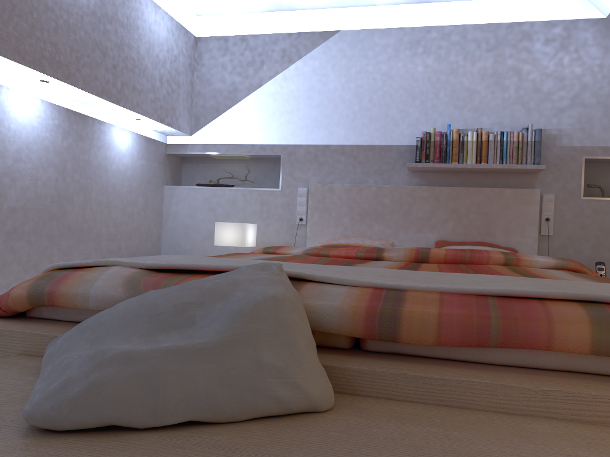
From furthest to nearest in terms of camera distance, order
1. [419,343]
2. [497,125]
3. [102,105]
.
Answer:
1. [497,125]
2. [102,105]
3. [419,343]

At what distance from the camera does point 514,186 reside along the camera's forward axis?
12.4 ft

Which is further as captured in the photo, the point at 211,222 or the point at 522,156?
the point at 211,222

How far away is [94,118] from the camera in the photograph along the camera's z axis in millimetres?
3521

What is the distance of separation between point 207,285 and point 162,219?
357cm

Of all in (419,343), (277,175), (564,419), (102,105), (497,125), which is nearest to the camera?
(564,419)

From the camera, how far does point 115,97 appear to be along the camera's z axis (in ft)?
11.1

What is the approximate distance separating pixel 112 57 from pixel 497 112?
2667mm

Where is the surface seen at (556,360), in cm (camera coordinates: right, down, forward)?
(49, 26, 104)

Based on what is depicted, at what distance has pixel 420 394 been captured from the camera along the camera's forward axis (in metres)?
0.98

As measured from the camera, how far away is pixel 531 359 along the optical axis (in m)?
1.05

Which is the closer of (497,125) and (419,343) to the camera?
(419,343)

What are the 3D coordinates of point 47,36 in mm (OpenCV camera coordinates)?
(-1349, -1008, 2773)

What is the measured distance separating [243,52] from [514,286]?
3.62 meters

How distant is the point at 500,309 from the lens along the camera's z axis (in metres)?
1.08

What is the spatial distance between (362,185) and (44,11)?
2302 millimetres

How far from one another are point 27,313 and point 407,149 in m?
3.12

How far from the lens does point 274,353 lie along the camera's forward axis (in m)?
0.90

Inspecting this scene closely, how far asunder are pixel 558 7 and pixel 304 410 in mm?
3866

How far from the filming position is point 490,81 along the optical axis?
385 cm

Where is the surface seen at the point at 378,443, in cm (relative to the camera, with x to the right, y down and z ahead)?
(11, 32, 78)

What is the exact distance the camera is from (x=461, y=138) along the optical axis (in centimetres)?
371

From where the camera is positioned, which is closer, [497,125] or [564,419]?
[564,419]
